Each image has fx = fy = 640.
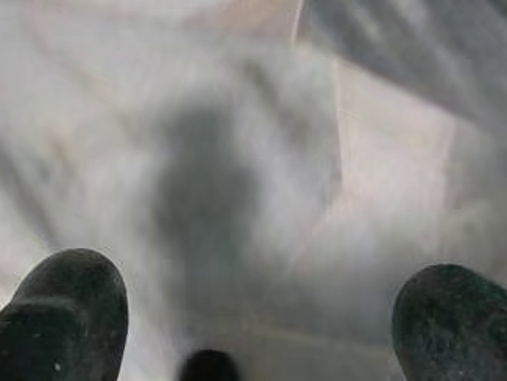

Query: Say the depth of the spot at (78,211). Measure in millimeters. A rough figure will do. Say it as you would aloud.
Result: Six hundred fifty-four millimetres.
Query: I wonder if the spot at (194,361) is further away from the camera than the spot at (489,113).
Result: No.
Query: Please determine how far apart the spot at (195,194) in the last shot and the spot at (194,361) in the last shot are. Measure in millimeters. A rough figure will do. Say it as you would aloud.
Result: One hundred seventy-two millimetres.
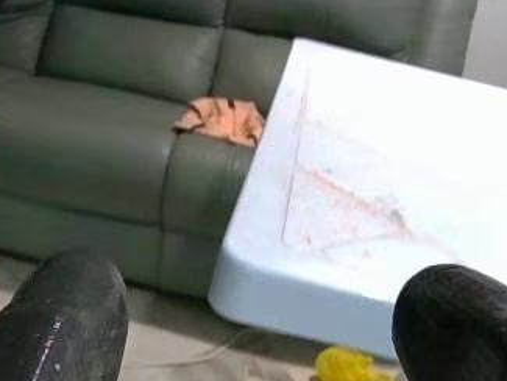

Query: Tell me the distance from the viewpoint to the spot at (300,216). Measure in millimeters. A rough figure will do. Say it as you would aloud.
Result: Four hundred forty-three millimetres.
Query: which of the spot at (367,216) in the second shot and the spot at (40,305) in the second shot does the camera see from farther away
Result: The spot at (367,216) in the second shot.
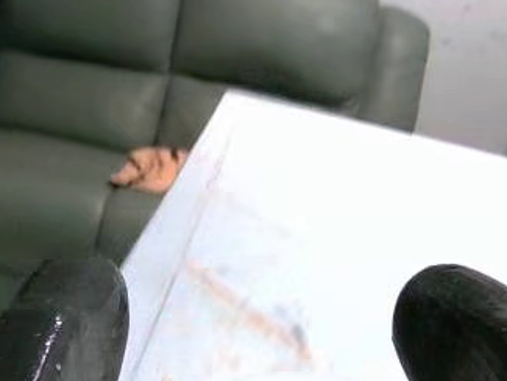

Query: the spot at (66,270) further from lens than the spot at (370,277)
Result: No.
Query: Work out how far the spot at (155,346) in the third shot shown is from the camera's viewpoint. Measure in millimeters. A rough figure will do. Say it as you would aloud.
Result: Three hundred thirty-three millimetres.
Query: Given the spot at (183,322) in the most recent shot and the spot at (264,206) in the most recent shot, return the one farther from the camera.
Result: The spot at (264,206) in the most recent shot.
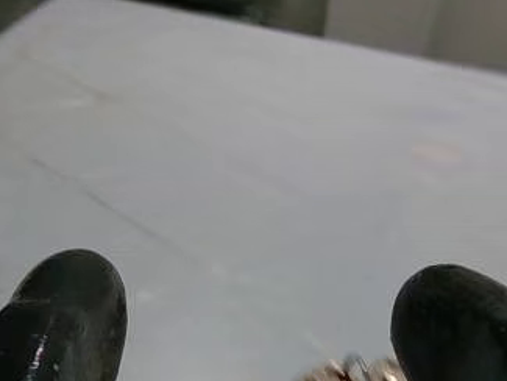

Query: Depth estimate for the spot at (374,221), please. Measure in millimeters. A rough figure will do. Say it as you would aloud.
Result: Three hundred seventy-seven millimetres.
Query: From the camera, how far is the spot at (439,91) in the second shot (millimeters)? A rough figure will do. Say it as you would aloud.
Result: Nine hundred thirty-seven millimetres.
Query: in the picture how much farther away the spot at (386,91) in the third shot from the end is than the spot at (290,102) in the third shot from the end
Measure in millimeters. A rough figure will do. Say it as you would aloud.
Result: One hundred forty-nine millimetres.
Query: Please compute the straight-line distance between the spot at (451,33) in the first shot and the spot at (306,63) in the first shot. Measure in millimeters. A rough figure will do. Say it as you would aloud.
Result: One hundred seventy-two millimetres.
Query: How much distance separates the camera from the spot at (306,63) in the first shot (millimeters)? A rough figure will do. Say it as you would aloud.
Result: Seven hundred fourteen millimetres.
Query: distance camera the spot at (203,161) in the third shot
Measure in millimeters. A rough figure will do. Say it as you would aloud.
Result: Six hundred sixty-six millimetres.
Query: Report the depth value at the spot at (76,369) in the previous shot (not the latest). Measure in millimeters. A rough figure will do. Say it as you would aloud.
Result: Seventy-one millimetres.
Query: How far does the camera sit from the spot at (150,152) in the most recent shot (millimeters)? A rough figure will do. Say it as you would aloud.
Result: Four hundred ten millimetres.
